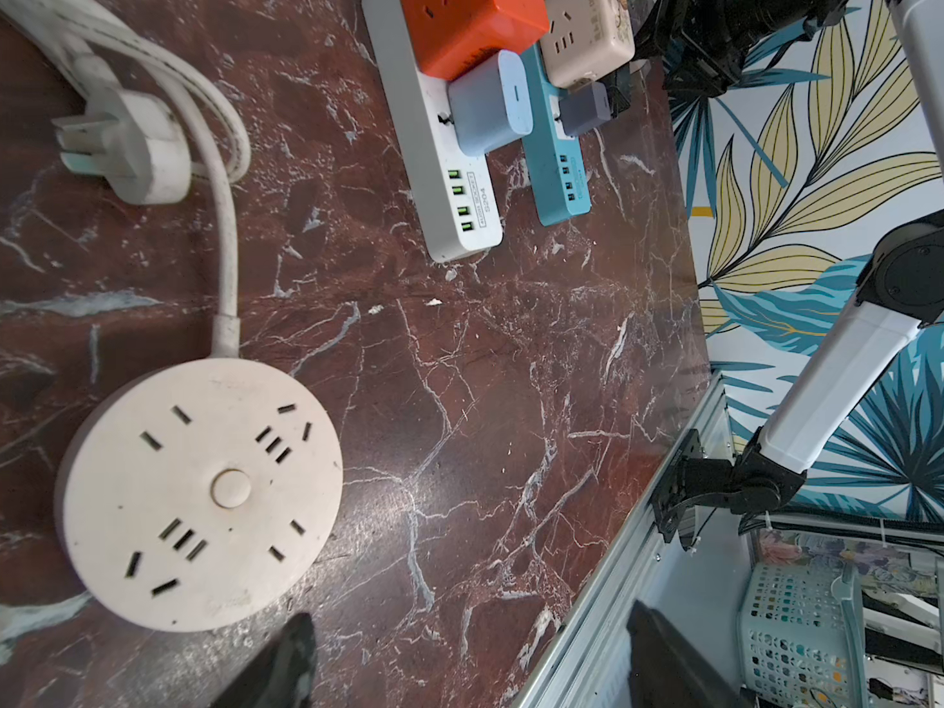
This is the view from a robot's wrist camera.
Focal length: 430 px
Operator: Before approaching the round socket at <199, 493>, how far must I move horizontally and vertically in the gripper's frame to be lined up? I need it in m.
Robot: The in-plane displacement from the gripper axis to the round socket at <199, 493> amounts to 0.106 m left and 0.022 m down.
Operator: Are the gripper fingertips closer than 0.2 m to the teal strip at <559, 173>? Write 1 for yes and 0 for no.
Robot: 0
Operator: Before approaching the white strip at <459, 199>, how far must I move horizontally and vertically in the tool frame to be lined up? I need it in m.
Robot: The sideways and vertical offset from the gripper's axis to the white strip at <459, 199> is 0.010 m left and 0.061 m up.
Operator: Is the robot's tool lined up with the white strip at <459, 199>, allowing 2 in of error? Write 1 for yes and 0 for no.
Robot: 0
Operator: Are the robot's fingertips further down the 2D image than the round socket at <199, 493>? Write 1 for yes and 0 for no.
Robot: 1.
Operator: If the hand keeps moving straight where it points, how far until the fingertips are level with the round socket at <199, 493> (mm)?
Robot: Depth-wise, along the approach, the round socket at <199, 493> lies in front of the fingers by 69 mm.
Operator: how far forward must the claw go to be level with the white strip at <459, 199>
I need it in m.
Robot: Ignoring sideways offset, the white strip at <459, 199> is ahead of the fingertips along the approach axis by 0.241 m.
